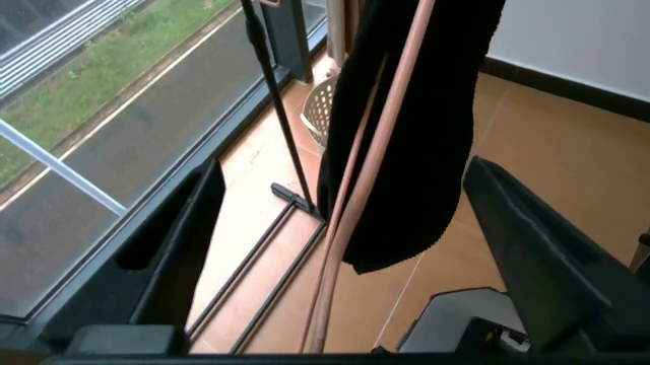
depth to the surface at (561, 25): 1.3 metres.
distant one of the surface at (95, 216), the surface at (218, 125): The surface at (218, 125).
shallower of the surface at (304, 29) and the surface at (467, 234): The surface at (467, 234).
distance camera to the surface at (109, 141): 1.1 metres.
